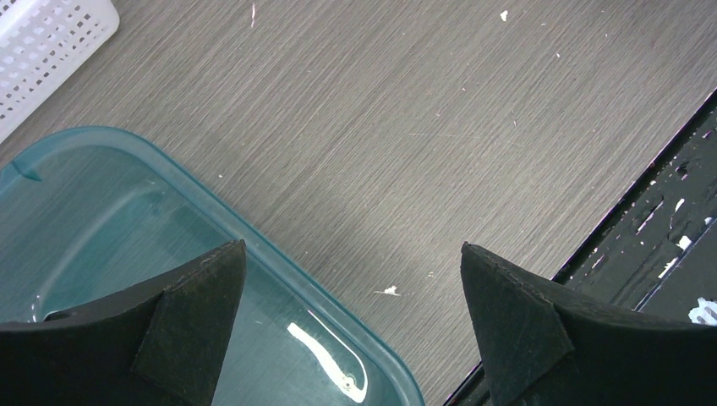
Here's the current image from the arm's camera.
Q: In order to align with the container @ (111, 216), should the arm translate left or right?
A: left
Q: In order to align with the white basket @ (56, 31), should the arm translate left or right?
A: left
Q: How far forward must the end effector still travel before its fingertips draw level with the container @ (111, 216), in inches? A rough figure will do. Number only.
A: 5
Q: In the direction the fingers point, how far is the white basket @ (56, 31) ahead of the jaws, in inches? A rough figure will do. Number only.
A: 9
